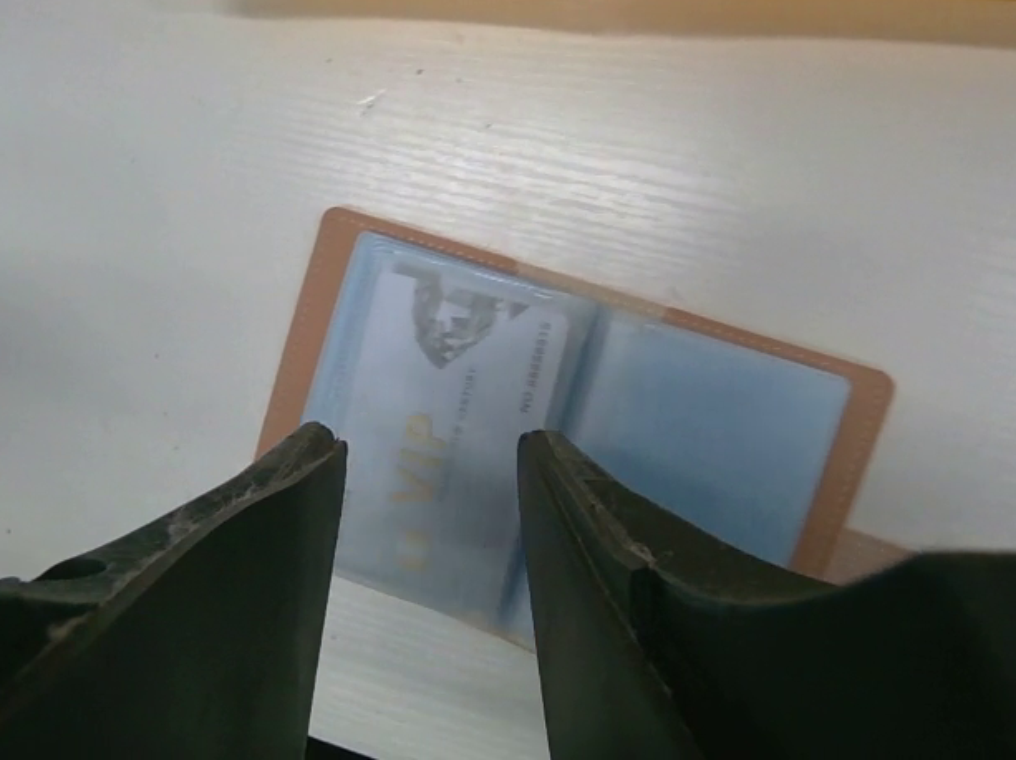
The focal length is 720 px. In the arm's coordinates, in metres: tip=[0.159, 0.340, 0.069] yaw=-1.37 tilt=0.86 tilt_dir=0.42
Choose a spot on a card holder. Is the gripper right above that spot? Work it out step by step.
Card holder: pixel (458, 350)
Going straight down, the gripper lands at: (480, 415)
Offset right in the picture ~ -0.006 m
Offset up in the picture ~ 0.019 m
Picture right, in the arm's axes = (cos(yaw), sin(yaw)) = (cos(-1.37), sin(-1.37)) = (0.199, -0.980)
Picture up, in the arm's axes = (-sin(yaw), cos(yaw)) = (0.980, 0.199)
Move = offset right * picture right + offset up * picture up = -0.006 * (0.199, -0.980) + 0.019 * (0.980, 0.199) = (0.017, 0.010) m
Target = tip + move = (0.159, 0.340) + (0.017, 0.010) = (0.176, 0.350) m
Distance to move = sqrt(0.017**2 + 0.010**2) = 0.01972 m
Lined up (within 0.02 m)? 0.01972 < 0.02, so yes
